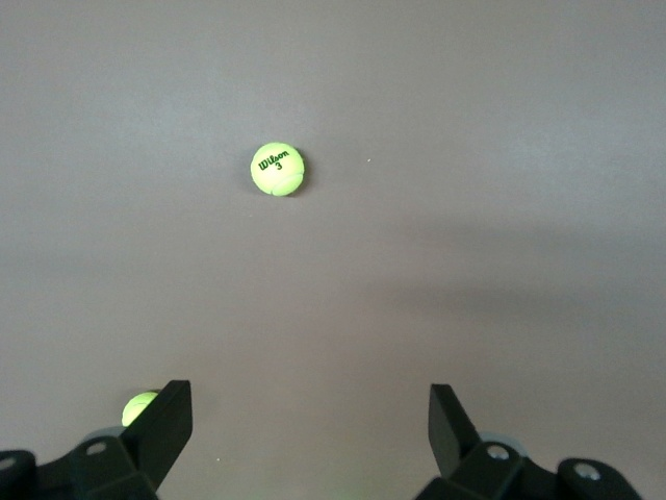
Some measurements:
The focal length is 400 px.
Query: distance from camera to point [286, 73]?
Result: Approximately 54.0 cm.
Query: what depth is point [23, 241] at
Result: Approximately 59.5 cm.
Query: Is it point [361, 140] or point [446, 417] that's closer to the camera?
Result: Point [446, 417].
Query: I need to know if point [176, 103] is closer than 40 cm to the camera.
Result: Nope.
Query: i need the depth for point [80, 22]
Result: Approximately 53.5 cm.
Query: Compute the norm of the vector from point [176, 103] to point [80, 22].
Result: Approximately 16.0 cm.
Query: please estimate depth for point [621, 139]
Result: Approximately 54.4 cm.
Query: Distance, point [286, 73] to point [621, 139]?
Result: Approximately 46.3 cm.
